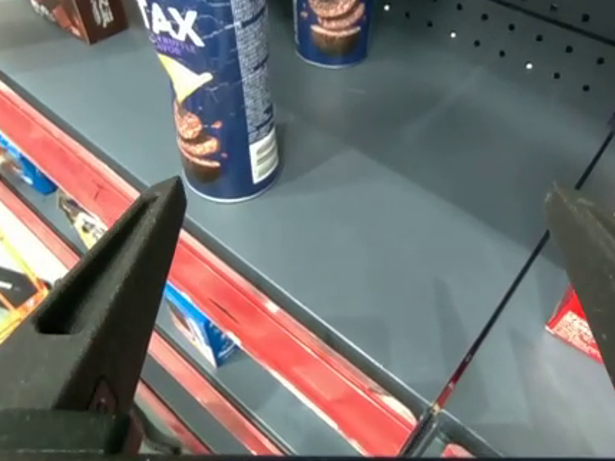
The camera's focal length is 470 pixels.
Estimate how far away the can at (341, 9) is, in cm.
39.2
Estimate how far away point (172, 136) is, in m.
0.345
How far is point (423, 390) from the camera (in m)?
0.236
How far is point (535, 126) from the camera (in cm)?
37.5
